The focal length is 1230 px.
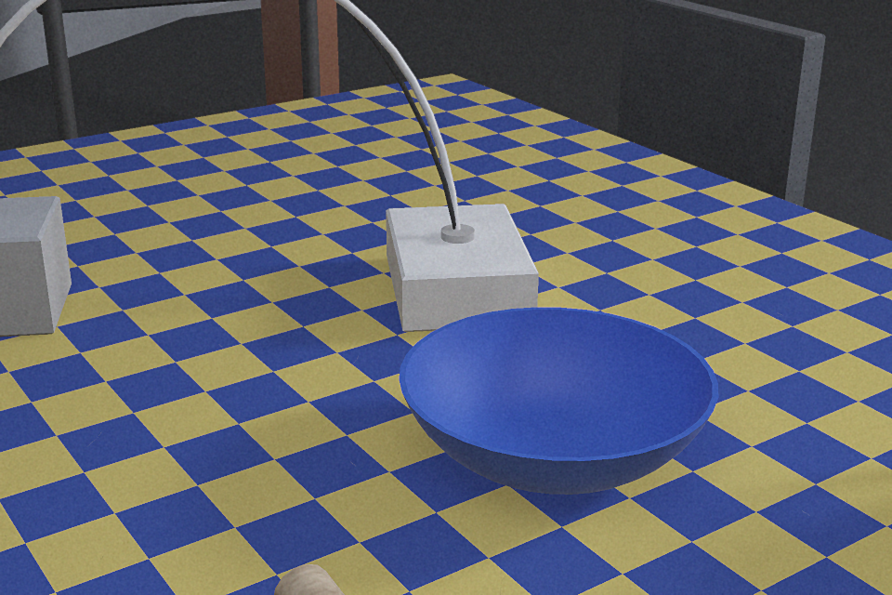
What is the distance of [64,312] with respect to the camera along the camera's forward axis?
2.532 ft

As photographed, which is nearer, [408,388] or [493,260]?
[408,388]

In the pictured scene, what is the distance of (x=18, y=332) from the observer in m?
0.74

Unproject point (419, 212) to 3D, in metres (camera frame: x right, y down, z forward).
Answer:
(-0.018, -0.057, 0.829)

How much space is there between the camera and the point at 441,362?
2.127ft

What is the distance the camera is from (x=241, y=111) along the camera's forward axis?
117.4cm

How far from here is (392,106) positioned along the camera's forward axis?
1.19 meters

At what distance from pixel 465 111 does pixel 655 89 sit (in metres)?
1.50

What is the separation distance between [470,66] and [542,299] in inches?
139.20

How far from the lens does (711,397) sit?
59.0 centimetres

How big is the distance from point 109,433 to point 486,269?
0.24 metres

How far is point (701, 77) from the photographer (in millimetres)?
2478

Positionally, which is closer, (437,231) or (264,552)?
(264,552)

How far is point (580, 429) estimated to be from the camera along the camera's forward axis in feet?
2.10

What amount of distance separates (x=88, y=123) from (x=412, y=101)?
3046 mm

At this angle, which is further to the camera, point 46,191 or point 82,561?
point 46,191

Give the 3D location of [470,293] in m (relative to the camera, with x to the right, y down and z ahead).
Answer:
(0.015, -0.003, 0.742)
